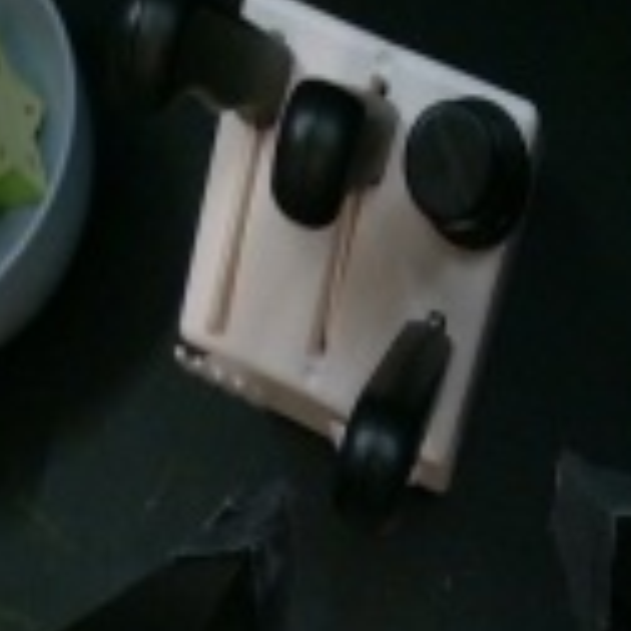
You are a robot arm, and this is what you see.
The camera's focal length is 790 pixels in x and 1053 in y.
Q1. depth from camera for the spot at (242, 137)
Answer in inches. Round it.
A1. 8

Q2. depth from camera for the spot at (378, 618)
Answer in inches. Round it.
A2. 11

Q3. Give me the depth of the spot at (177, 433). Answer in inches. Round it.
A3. 12

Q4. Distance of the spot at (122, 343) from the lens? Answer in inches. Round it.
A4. 12

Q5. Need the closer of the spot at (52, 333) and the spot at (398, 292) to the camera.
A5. spot at (398, 292)

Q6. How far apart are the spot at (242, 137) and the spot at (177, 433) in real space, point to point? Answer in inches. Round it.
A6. 5

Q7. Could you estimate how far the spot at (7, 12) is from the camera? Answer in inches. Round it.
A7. 12

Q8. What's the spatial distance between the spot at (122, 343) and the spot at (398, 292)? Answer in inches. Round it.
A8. 6

